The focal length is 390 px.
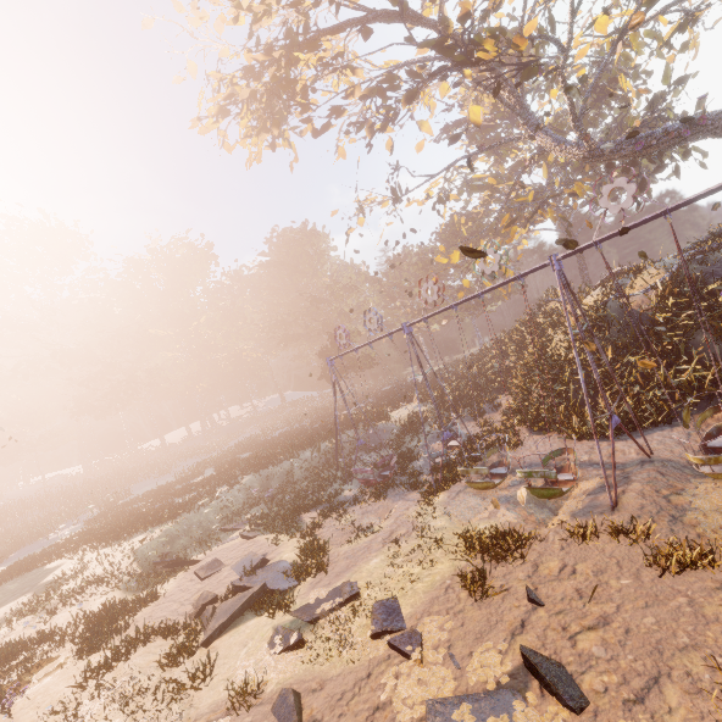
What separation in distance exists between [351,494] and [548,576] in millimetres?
10807

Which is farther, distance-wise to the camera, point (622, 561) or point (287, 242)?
point (287, 242)

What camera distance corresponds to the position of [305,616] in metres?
9.35

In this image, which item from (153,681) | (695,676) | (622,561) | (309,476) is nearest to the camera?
(695,676)

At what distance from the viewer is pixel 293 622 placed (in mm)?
9414

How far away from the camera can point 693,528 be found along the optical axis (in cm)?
804

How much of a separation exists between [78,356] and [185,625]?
5709cm

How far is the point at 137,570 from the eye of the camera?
1670 cm

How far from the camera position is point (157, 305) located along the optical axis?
66.8 meters

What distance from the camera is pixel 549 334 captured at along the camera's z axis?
19.6 metres

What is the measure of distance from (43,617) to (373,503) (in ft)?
43.3

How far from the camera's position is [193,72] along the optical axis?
19847mm

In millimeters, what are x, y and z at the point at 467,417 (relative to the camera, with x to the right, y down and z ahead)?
(6498, 3489, 23391)

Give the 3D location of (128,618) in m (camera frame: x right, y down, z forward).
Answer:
(-7.34, 8.21, 12.40)

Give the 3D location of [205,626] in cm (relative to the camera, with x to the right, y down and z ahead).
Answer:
(-429, 738, 1078)

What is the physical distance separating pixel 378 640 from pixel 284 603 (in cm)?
365

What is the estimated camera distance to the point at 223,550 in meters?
16.4

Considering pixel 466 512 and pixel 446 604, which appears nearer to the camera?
pixel 446 604

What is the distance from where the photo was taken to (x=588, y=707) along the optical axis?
16.4ft

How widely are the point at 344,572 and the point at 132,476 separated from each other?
152ft

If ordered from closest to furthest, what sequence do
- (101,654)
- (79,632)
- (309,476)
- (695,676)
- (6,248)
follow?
(695,676)
(101,654)
(79,632)
(309,476)
(6,248)

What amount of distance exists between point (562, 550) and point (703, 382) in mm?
8505

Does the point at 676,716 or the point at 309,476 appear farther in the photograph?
the point at 309,476
